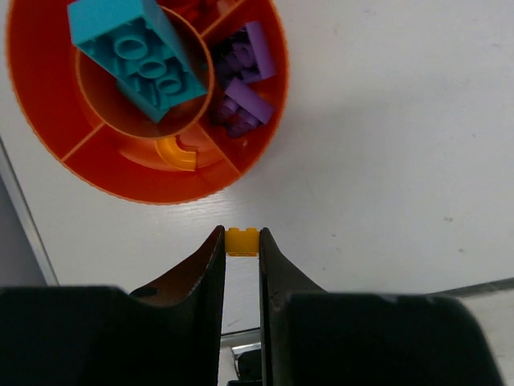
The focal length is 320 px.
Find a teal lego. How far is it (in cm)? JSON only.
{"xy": [129, 36], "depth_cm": 12.5}
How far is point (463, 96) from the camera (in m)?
0.28
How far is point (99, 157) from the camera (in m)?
0.20
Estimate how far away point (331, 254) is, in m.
0.31
